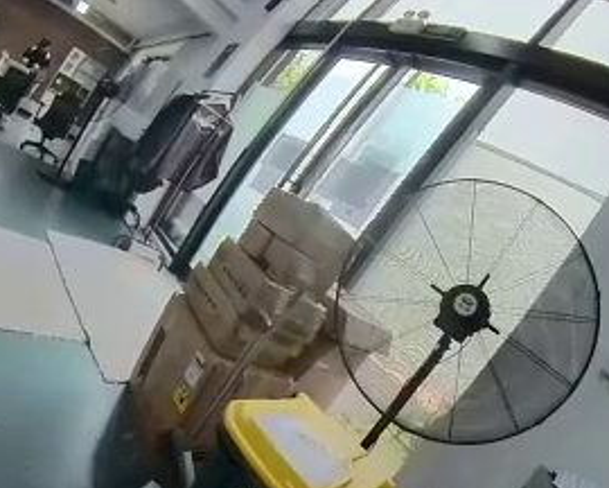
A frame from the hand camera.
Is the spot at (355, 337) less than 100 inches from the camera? yes
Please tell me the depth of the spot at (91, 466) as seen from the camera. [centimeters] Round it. Estimated at 88 centimeters.
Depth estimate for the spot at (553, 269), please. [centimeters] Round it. About 84 centimeters from the camera.
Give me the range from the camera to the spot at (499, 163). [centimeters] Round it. It's about 179 centimeters away.
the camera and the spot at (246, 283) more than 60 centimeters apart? yes
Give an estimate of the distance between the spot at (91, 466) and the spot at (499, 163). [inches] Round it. approx 91 inches
